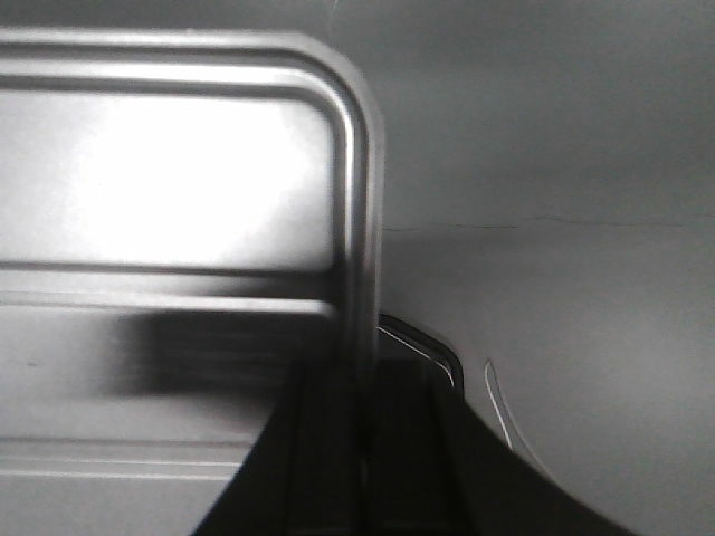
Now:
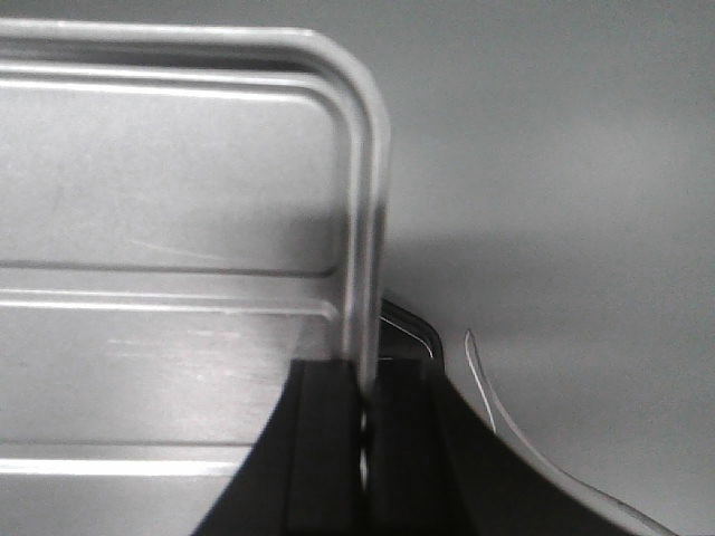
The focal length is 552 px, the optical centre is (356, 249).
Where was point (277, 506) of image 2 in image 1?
on the gripper
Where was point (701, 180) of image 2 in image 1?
out of view
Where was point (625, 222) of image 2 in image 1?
[649, 253]
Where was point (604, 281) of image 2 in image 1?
[628, 312]
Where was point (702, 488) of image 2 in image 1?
out of view
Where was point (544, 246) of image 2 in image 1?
[567, 275]
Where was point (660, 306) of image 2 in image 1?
[686, 338]
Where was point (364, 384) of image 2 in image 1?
on the gripper
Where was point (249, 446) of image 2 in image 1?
hidden
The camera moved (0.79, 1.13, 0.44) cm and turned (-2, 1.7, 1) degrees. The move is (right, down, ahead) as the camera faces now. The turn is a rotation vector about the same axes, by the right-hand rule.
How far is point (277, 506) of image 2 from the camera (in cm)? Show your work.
Same point in image 1: it moves with the camera, so can't triangulate
Depth by eye ≈ 7.2 cm
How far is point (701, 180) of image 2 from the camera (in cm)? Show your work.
Same point in image 1: out of view, so can't triangulate
Depth by eye ≈ 98.8 cm
